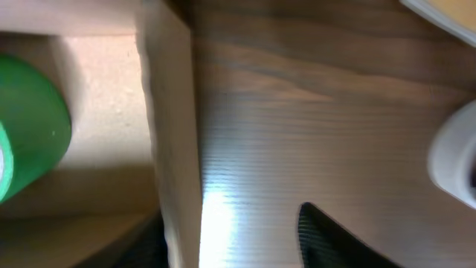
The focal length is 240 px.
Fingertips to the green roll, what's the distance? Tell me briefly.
Right now, the green roll is 128 mm from the gripper tips.
